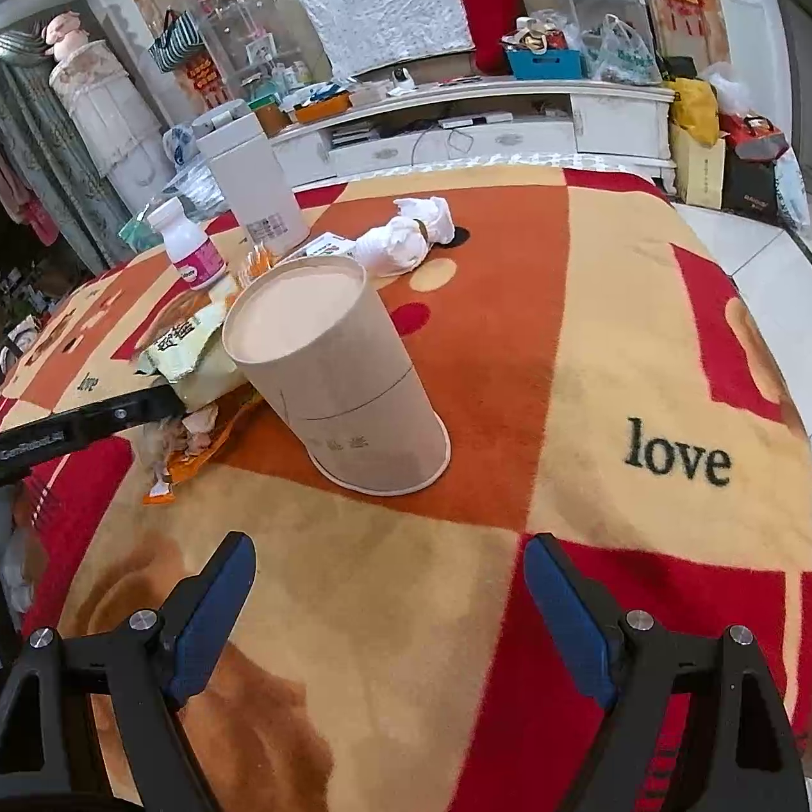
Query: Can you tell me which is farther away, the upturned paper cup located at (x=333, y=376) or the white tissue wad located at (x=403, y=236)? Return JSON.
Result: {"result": "white tissue wad"}
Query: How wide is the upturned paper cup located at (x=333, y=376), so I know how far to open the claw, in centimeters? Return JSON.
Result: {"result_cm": 5}
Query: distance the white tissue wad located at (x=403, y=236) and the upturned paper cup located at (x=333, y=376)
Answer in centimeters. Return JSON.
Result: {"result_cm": 16}
